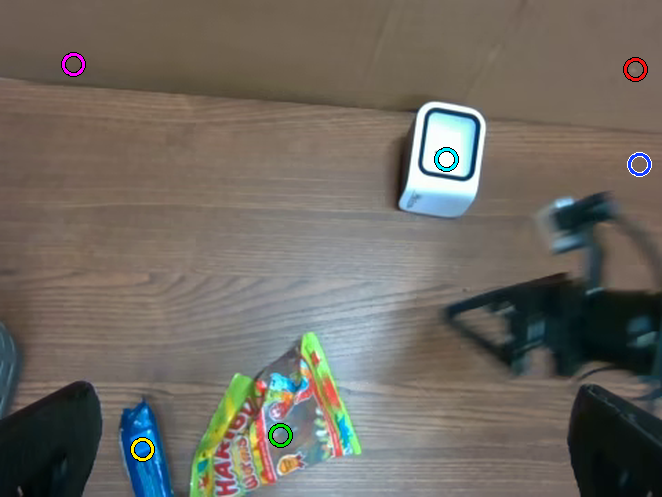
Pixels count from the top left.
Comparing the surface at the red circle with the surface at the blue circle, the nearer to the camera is the surface at the red circle.
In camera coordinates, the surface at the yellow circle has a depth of forty-three centimetres.
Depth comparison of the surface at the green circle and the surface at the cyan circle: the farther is the surface at the cyan circle.
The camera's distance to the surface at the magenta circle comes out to fifty-seven centimetres.
